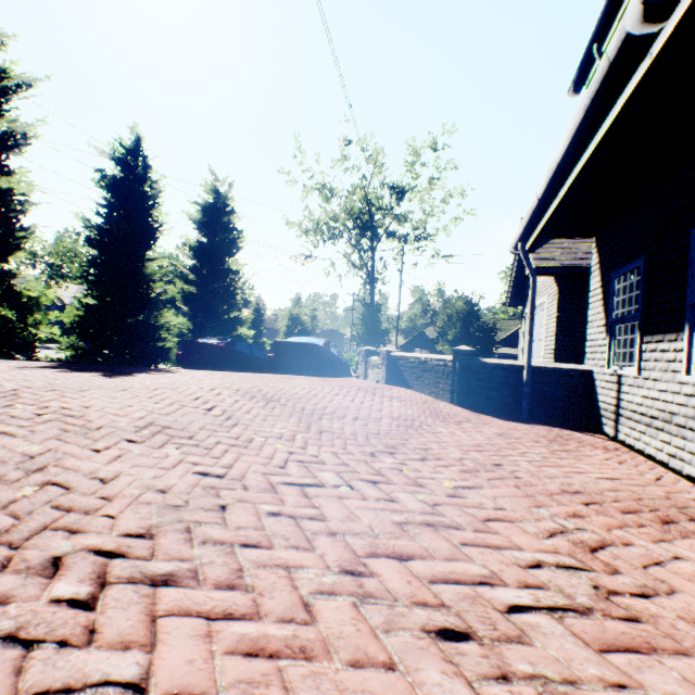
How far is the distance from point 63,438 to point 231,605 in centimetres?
265

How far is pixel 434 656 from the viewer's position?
4.17 feet

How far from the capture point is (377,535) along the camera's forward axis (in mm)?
2033

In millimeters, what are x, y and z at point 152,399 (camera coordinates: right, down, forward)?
(-2695, 713, 4805)

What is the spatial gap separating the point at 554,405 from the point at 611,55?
538cm

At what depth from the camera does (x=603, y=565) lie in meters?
1.94

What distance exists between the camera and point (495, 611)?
1517 millimetres

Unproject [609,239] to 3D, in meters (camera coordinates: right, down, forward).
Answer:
(4.43, -1.83, 5.87)

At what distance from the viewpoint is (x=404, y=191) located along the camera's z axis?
3109 cm

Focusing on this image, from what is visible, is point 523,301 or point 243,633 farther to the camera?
point 523,301

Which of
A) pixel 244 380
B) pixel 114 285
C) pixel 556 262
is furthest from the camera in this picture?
pixel 114 285

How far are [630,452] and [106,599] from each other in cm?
574

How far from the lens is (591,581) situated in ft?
5.85

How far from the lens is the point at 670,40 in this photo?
2.31m

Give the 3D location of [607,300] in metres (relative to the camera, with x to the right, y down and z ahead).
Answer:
(4.34, -0.79, 5.79)

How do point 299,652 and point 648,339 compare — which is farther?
point 648,339

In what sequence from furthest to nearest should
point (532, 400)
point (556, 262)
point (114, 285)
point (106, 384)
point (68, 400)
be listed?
point (114, 285), point (556, 262), point (532, 400), point (106, 384), point (68, 400)

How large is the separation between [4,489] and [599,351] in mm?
7538

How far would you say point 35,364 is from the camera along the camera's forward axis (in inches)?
317

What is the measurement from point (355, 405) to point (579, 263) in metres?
6.98

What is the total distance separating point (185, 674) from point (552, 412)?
6.81 meters

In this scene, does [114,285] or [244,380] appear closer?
[244,380]

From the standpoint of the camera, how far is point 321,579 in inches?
64.1
